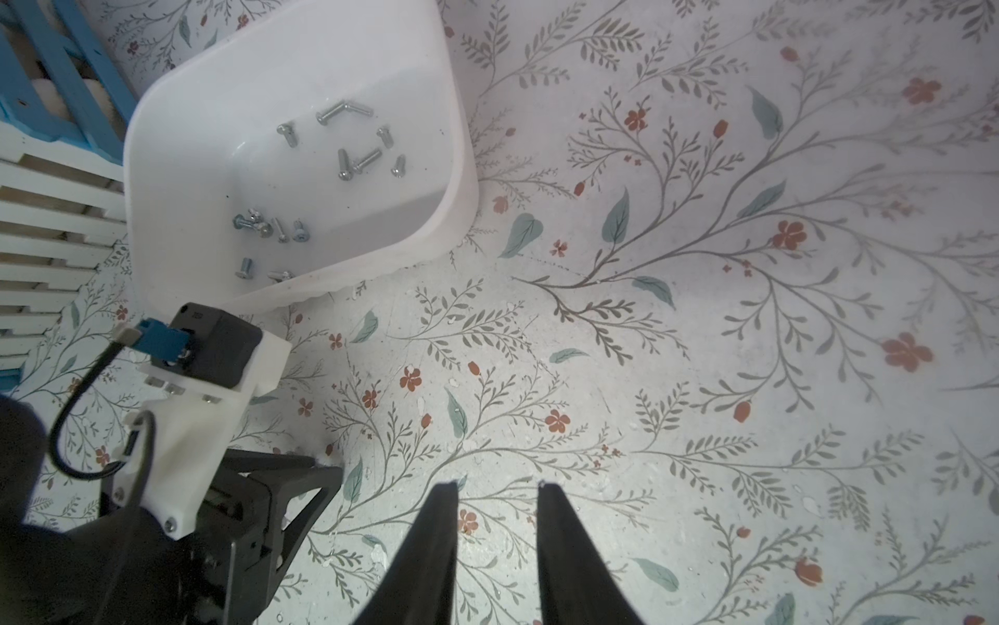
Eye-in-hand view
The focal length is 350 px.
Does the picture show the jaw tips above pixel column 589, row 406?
No.
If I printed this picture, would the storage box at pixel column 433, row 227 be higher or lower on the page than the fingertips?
Higher.
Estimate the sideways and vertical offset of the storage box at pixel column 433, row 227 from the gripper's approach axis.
Left by 1.3 inches / up by 1.6 inches.
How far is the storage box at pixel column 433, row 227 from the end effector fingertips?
5.0 inches.
